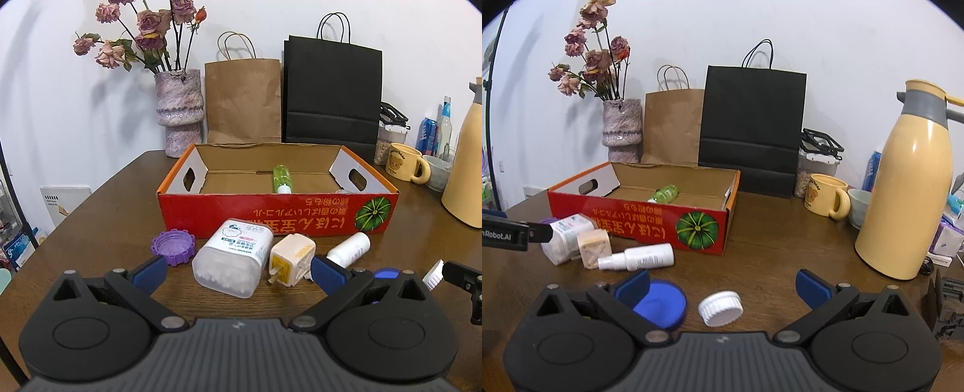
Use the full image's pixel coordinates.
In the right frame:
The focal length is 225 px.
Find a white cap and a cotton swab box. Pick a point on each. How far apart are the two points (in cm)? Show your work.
White cap: at (721, 307), depth ≈ 18.4 cm
Cotton swab box: at (563, 237), depth ≈ 24.2 cm
Gap in the image plane ≈ 21.9 cm
Depth gap = 24.2 − 18.4 = 5.8 cm
Distance = √(gap in the image plane² + depth gap²) = √(21.9² + 5.8²) = 22.7 cm
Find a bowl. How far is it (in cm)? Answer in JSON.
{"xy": [858, 205], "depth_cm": 40.8}
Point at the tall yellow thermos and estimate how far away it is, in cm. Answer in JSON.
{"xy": [909, 192], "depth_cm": 23.3}
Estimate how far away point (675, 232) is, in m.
0.306
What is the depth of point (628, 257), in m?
0.252
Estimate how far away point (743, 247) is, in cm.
34.4
